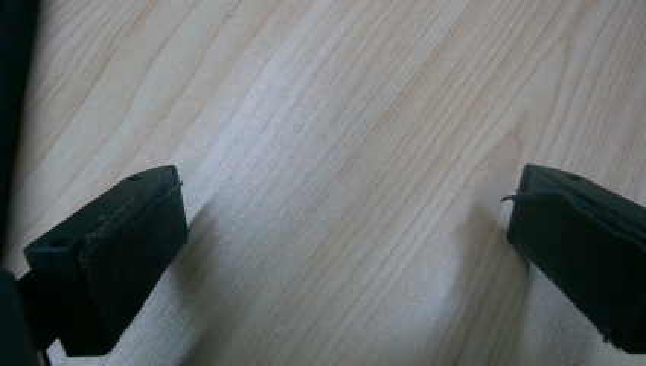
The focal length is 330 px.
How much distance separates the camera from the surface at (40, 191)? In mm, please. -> approx. 102 mm
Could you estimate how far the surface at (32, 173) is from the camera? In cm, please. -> approx. 10.4 cm
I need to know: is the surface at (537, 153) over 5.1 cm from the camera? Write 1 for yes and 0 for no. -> 1
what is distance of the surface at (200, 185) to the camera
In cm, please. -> approx. 10.5 cm
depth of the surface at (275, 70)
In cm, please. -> approx. 12.0 cm
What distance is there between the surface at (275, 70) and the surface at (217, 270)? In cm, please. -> approx. 7.2 cm
